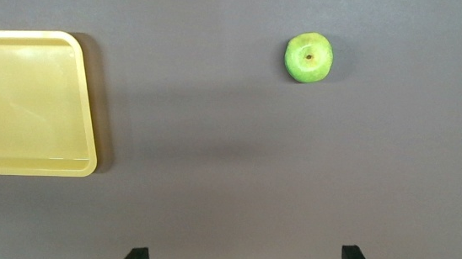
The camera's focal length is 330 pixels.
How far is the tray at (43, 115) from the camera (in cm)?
61.2
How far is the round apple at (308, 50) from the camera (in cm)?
50.2
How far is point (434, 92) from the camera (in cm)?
56.0
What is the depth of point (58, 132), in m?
0.62
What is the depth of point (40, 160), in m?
0.63
